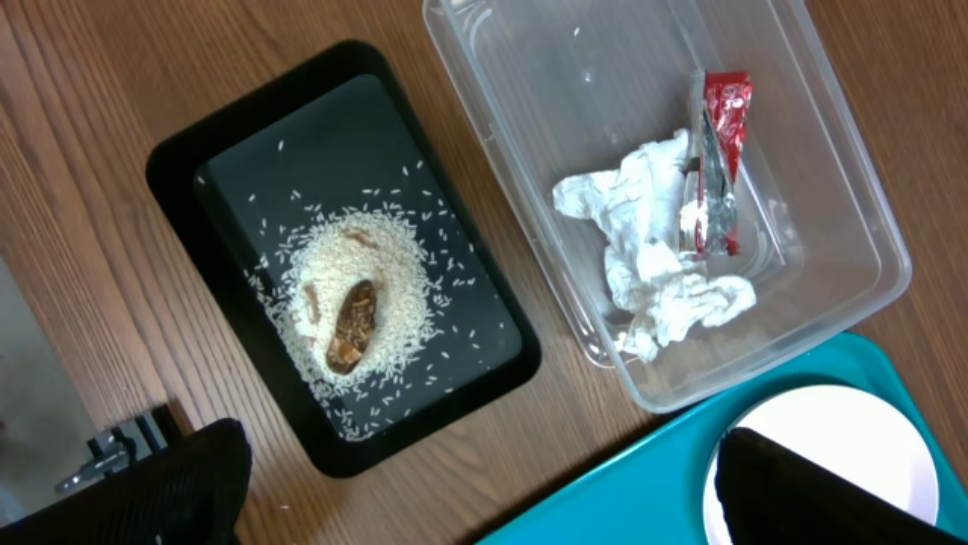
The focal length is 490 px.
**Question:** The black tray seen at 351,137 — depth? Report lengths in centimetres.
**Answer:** ~37.0 centimetres

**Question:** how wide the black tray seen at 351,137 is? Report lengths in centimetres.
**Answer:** ~19.3 centimetres

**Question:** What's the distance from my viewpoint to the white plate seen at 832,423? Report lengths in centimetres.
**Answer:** ~39.5 centimetres

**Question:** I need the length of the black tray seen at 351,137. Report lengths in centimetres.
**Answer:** ~28.2 centimetres

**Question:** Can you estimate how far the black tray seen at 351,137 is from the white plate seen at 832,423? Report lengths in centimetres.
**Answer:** ~44.5 centimetres

